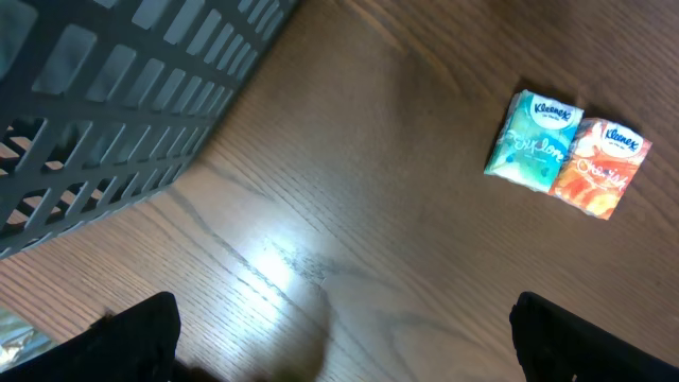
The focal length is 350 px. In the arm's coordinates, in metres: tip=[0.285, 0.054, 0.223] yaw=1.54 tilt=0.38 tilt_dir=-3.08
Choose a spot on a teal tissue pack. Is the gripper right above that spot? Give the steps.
Teal tissue pack: at (526, 160)
Where the gripper would land: (350, 207)
Error right in the picture ≈ 0.146 m
Error up in the picture ≈ 0.045 m
Picture right, in the arm's axes = (cos(yaw), sin(yaw)) = (cos(1.54), sin(1.54)) = (0.031, 1.000)
Picture up, in the arm's axes = (-sin(yaw), cos(yaw)) = (-1.000, 0.031)
Move = error right × picture right + error up × picture up = 0.146 × (0.031, 1.000) + 0.045 × (-1.000, 0.031) = (-0.040, 0.147) m
Goal = tip + move = (0.285, 0.054) + (-0.040, 0.147) = (0.245, 0.201) m
Distance to move = √((-0.040)² + 0.147²) = 0.152 m
Lined up (within 0.02 m)? 0.152 ≥ 0.02, so no
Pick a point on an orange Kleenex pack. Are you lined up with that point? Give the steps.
Orange Kleenex pack: at (609, 149)
Where the gripper would land: (350, 207)
Error right in the picture ≈ 0.211 m
Error up in the picture ≈ 0.055 m
Picture right, in the arm's axes = (cos(yaw), sin(yaw)) = (cos(1.54), sin(1.54)) = (0.031, 1.000)
Picture up, in the arm's axes = (-sin(yaw), cos(yaw)) = (-1.000, 0.031)
Move = error right × picture right + error up × picture up = 0.211 × (0.031, 1.000) + 0.055 × (-1.000, 0.031) = (-0.048, 0.213) m
Goal = tip + move = (0.285, 0.054) + (-0.048, 0.213) = (0.237, 0.267) m
Distance to move = √((-0.048)² + 0.213²) = 0.218 m
Lined up (within 0.02 m)? 0.218 ≥ 0.02, so no
